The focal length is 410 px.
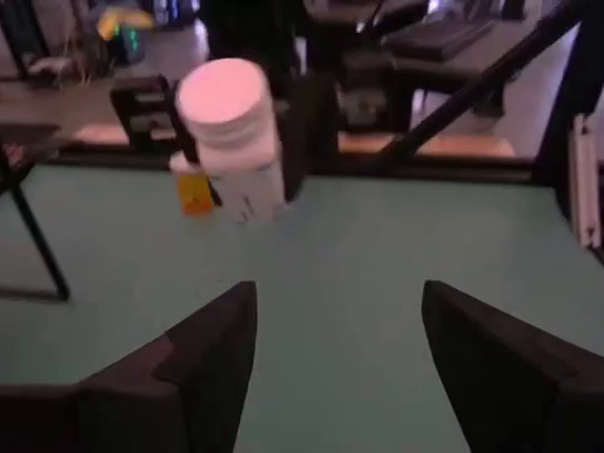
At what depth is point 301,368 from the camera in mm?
313

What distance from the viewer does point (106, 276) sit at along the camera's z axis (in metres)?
0.40

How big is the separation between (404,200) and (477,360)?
441mm

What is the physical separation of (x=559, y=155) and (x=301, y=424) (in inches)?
17.63

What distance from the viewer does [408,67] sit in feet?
2.69

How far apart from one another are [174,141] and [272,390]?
0.637 ft

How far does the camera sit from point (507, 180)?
530 millimetres

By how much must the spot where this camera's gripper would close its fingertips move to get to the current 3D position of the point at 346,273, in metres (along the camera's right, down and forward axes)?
(0.033, 0.026, 0.291)

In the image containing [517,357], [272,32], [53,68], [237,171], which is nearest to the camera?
[517,357]

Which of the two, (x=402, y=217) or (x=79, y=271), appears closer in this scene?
(x=79, y=271)

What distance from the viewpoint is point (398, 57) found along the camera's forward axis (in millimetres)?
862

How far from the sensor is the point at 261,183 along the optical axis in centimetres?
21.4

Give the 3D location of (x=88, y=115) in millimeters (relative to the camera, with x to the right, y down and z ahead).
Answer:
(-1655, -864, 3157)

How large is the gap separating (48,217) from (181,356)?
51.8 centimetres

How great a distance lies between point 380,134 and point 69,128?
2.98m

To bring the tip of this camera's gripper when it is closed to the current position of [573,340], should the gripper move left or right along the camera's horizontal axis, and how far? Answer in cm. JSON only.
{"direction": "right", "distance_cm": 21.1}

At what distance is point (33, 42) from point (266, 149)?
15.712ft

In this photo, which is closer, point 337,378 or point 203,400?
point 203,400

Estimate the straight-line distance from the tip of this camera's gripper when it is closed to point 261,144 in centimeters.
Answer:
10.5

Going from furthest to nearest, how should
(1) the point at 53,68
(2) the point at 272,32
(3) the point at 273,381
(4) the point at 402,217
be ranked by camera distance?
(1) the point at 53,68, (4) the point at 402,217, (3) the point at 273,381, (2) the point at 272,32

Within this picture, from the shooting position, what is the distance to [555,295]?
1.213ft

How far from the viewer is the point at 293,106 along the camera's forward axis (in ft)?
0.80

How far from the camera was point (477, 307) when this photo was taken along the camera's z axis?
8.6 cm

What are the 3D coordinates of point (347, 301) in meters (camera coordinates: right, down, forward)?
(0.042, 0.068, 0.370)

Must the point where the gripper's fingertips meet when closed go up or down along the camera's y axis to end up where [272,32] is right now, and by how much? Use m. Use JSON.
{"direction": "up", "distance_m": 0.142}

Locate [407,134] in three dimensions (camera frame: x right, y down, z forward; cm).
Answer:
(13.4, -11.8, 52.0)
